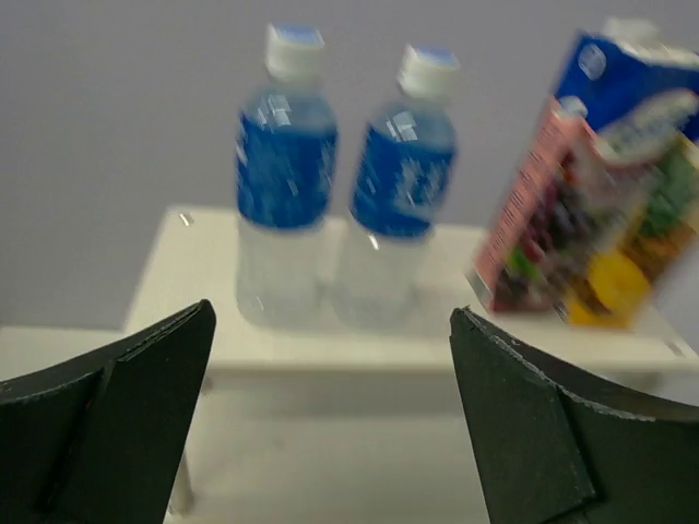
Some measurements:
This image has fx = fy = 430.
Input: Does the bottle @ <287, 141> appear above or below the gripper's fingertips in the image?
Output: above
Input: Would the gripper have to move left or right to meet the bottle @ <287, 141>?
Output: left
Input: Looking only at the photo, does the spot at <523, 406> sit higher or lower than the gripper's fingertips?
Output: lower
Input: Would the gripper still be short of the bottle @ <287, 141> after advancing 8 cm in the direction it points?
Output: yes
